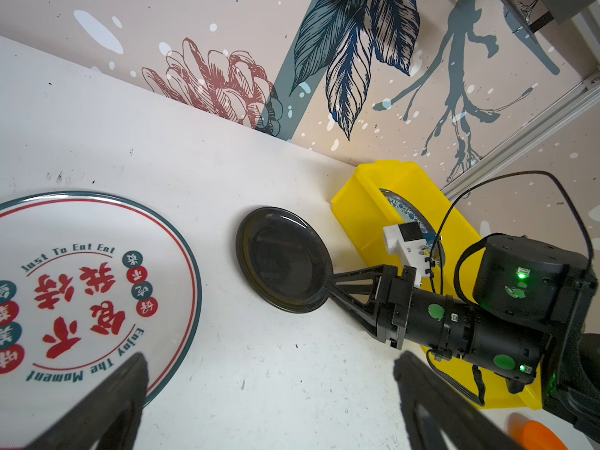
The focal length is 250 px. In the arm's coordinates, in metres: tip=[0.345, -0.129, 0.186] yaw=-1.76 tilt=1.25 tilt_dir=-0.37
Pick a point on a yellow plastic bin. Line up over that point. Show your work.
Yellow plastic bin: at (360, 203)
Going straight down, the gripper lands at: (171, 421)
Error right in the picture ~ 0.232 m
Error up in the picture ~ 0.283 m
Picture right, in the arm's axes = (cos(yaw), sin(yaw)) = (cos(-1.76), sin(-1.76)) = (-0.188, -0.982)
Picture up, in the arm's axes = (-sin(yaw), cos(yaw)) = (0.982, -0.188)
Move = error right * picture right + error up * picture up = 0.232 * (-0.188, -0.982) + 0.283 * (0.982, -0.188) = (0.234, -0.281) m
Target = tip + move = (0.345, -0.129) + (0.234, -0.281) = (0.579, -0.410) m
Length of the move = sqrt(0.234**2 + (-0.281)**2) = 0.366 m
Lined up before moving (within 0.02 m)? 0.366 >= 0.02, so no
